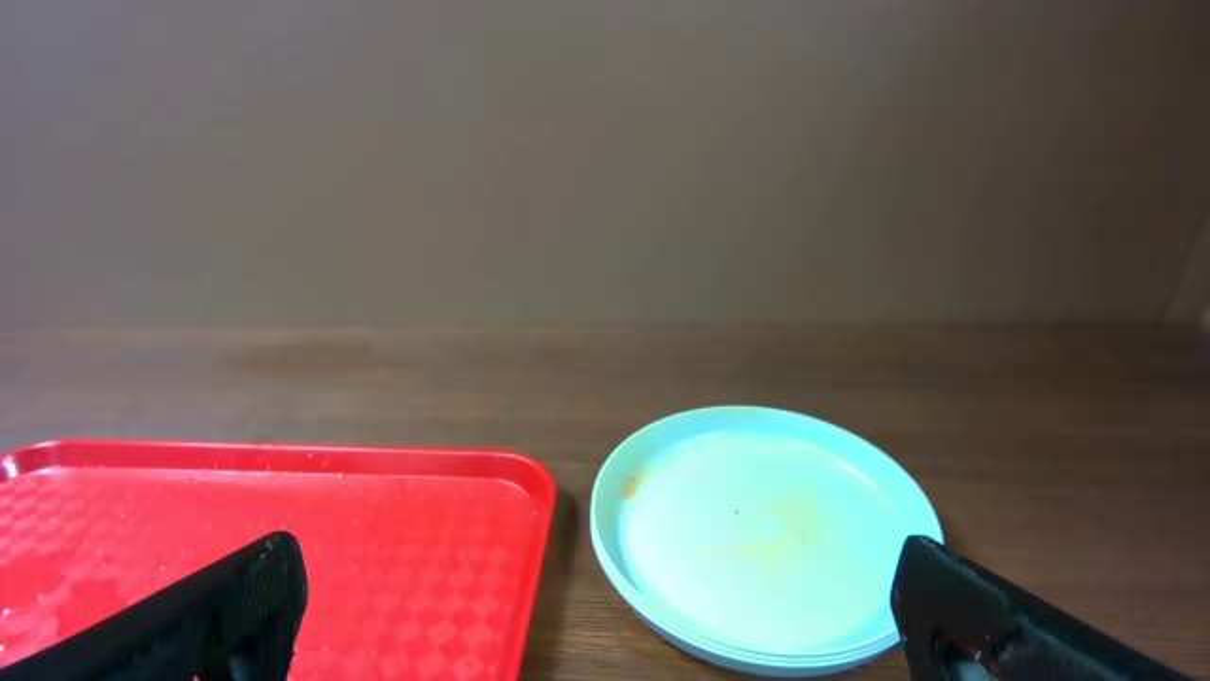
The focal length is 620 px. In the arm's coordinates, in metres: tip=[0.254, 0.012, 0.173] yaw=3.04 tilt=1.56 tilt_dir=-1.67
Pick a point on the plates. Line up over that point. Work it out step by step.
Plates: pixel (768, 530)
Where the gripper would land: below the picture
Gap right in the picture ≈ 0.090 m
Gap up in the picture ≈ 0.195 m
Picture right, in the arm's axes = (cos(yaw), sin(yaw)) = (cos(3.04), sin(3.04)) = (-0.995, 0.101)
Picture up, in the arm's axes = (-sin(yaw), cos(yaw)) = (-0.101, -0.995)
Move = gap right × picture right + gap up × picture up = 0.090 × (-0.995, 0.101) + 0.195 × (-0.101, -0.995) = (-0.109, -0.185) m
Target = tip + move = (0.254, 0.012) + (-0.109, -0.185) = (0.145, -0.173) m
Length of the move = √((-0.109)² + (-0.185)²) = 0.215 m
Lined up before the move (within 0.02 m)? 0.215 ≥ 0.02, so no
